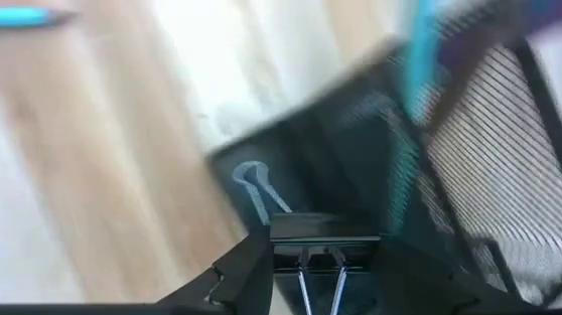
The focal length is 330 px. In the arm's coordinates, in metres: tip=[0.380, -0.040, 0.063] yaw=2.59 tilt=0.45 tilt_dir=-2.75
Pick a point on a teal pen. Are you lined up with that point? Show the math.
Teal pen: at (417, 91)
Going straight down, the gripper lands at: (322, 238)
Gap right in the image ≈ 0.030 m
Gap up in the image ≈ 0.050 m
Image right, in the arm's axes = (cos(yaw), sin(yaw)) = (cos(2.59), sin(2.59)) = (-0.852, 0.524)
Image up, in the arm's axes = (-sin(yaw), cos(yaw)) = (-0.524, -0.852)
Move = gap right × image right + gap up × image up = 0.030 × (-0.852, 0.524) + 0.050 × (-0.524, -0.852) = (-0.052, -0.027) m
New position = tip + move = (0.380, -0.040) + (-0.052, -0.027) = (0.328, -0.067) m
Length of the move = √((-0.052)² + (-0.027)²) = 0.059 m
Lined up (within 0.02 m)? 0.059 ≥ 0.02, so no
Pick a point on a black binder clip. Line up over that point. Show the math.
Black binder clip: at (322, 240)
Going straight down, the gripper lands at: (322, 238)
Gap right in the image ≈ -0.005 m
Gap up in the image ≈ 0.002 m
Image right, in the arm's axes = (cos(yaw), sin(yaw)) = (cos(2.59), sin(2.59)) = (-0.852, 0.524)
Image up, in the arm's axes = (-sin(yaw), cos(yaw)) = (-0.524, -0.852)
Move = gap right × image right + gap up × image up = -0.005 × (-0.852, 0.524) + 0.002 × (-0.524, -0.852) = (0.003, -0.004) m
New position = tip + move = (0.380, -0.040) + (0.003, -0.004) = (0.383, -0.044) m
Length of the move = √(0.003² + (-0.004)²) = 0.005 m
Lined up before the move (within 0.02 m)? 0.005 < 0.02, so yes
